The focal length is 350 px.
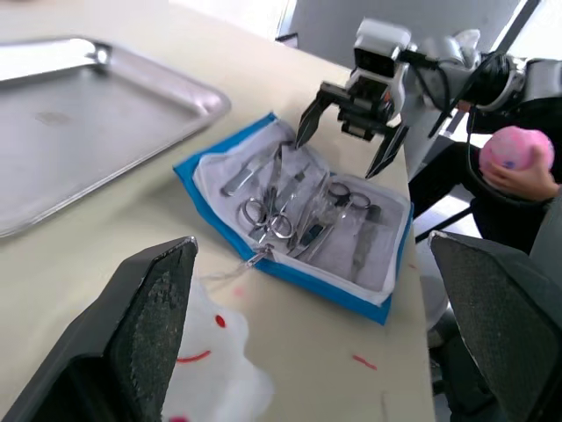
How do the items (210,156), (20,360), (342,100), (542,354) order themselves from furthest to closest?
(342,100) → (210,156) → (20,360) → (542,354)

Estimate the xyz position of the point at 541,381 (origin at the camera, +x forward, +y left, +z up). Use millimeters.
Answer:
(61, -46, -31)

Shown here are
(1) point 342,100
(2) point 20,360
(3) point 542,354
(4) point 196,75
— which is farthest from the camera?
(4) point 196,75

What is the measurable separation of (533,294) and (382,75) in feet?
1.00

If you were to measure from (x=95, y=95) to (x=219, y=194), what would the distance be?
22.1cm

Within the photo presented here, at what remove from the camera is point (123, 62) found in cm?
40.9

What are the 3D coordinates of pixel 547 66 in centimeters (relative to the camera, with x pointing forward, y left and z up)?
(36.2, -28.1, 15.3)

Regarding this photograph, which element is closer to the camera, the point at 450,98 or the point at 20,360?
the point at 20,360

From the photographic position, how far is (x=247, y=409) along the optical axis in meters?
0.16

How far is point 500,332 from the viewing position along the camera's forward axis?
71 millimetres

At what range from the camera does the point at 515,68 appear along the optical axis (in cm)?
37.9

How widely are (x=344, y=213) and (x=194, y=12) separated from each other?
2.193ft

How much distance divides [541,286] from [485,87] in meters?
0.40

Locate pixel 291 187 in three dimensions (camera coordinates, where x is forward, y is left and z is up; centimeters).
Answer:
(32.0, -0.9, 2.1)

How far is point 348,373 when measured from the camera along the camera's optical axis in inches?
7.68

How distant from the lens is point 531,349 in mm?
62

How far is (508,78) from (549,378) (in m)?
0.42

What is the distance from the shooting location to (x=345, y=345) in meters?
0.21

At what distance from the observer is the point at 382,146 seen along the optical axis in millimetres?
336

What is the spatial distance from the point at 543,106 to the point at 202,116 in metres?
0.36

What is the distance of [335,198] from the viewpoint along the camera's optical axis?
329 mm

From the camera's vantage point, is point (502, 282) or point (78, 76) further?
point (78, 76)

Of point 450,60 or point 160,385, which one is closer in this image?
point 160,385
